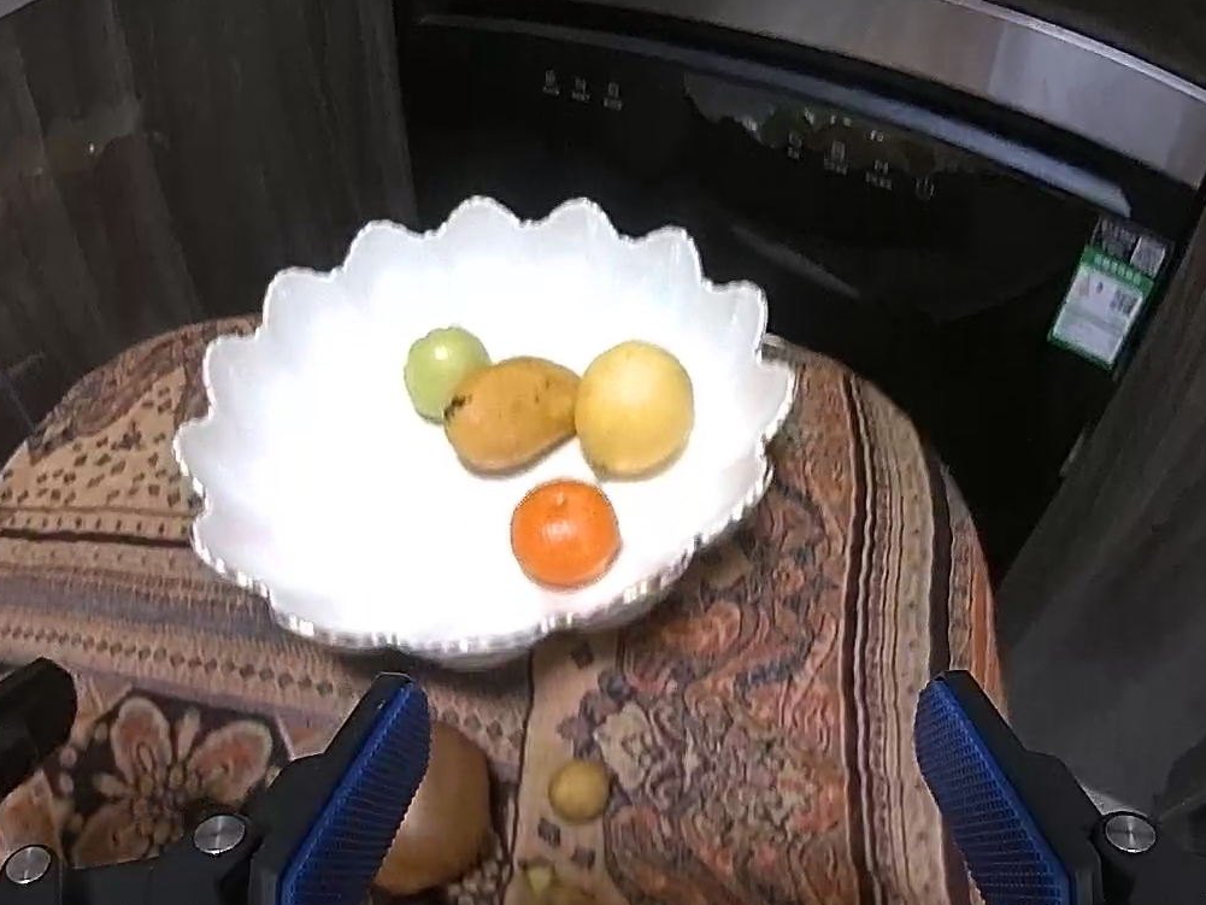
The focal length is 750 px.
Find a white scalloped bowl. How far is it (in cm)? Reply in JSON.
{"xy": [342, 504], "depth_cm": 34.1}
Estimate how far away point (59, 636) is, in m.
0.279
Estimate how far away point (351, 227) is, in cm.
63.6
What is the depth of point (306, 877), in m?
0.068
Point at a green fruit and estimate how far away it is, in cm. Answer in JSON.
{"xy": [442, 358], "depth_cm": 35.7}
